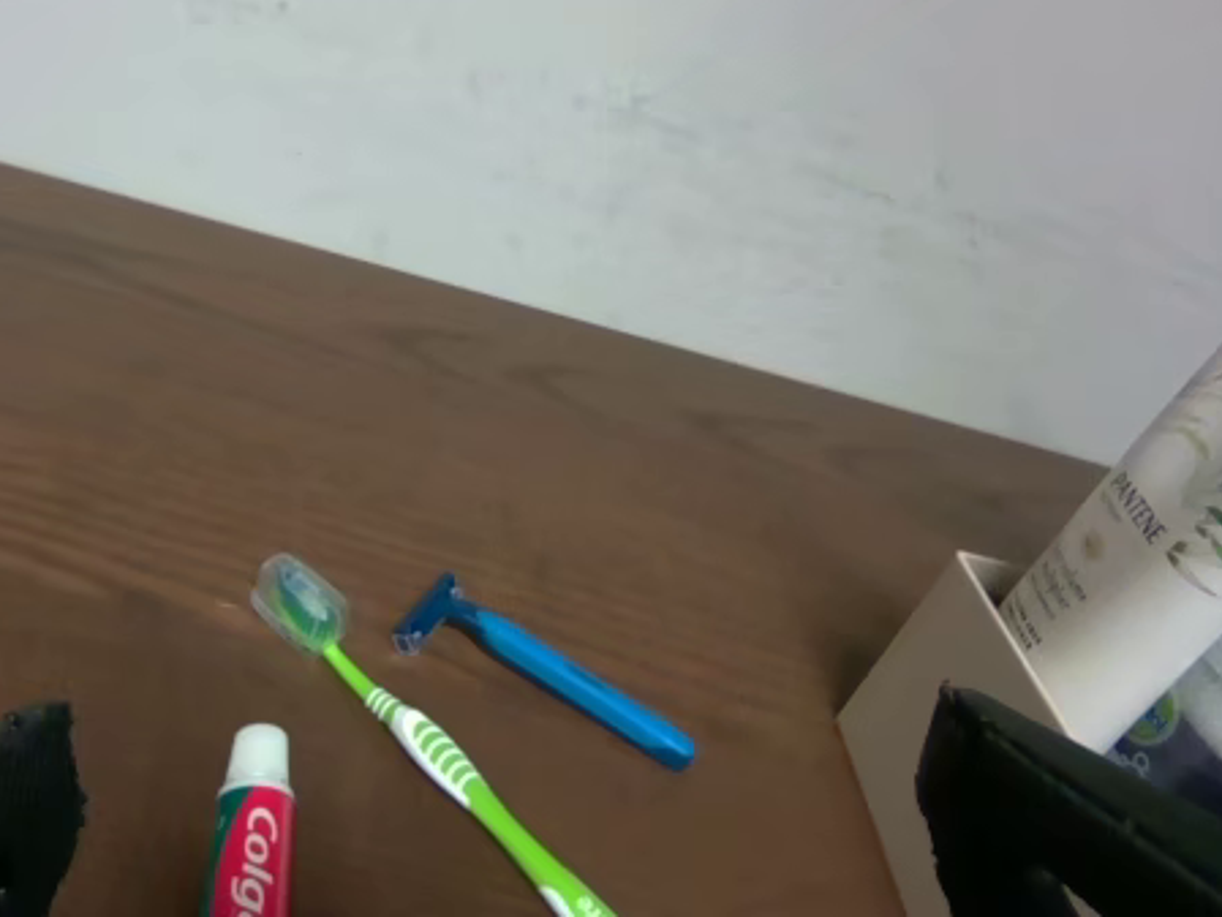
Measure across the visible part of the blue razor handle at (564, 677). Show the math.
True span: about 10.2 cm
Endpoints: (452, 606), (691, 758)
Apparent span = sqrt((691 - 452)^2 + (758 - 606)^2) = 283 px
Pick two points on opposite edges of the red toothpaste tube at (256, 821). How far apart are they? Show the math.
True span: about 2.0 cm
Endpoints: (217, 818), (293, 824)
Apparent span = sqrt((293 - 217)^2 + (824 - 818)^2) = 76 px
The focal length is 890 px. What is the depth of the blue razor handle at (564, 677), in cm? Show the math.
Depth = focal length * true span / apparent span = 890 * 10.2 / 283 = 32.1 cm
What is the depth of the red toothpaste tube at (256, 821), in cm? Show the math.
Depth = focal length * true span / apparent span = 890 * 2.0 / 76 = 23.4 cm
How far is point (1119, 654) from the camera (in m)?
0.258
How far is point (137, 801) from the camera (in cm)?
25.3
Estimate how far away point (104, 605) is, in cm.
30.9
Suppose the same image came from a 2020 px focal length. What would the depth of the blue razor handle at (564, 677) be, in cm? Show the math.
Depth = focal length * true span / apparent span = 2020 * 10.2 / 283 = 72.8 cm
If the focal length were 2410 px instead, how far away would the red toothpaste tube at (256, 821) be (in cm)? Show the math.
Depth = focal length * true span / apparent span = 2410 * 2.0 / 76 = 63.4 cm
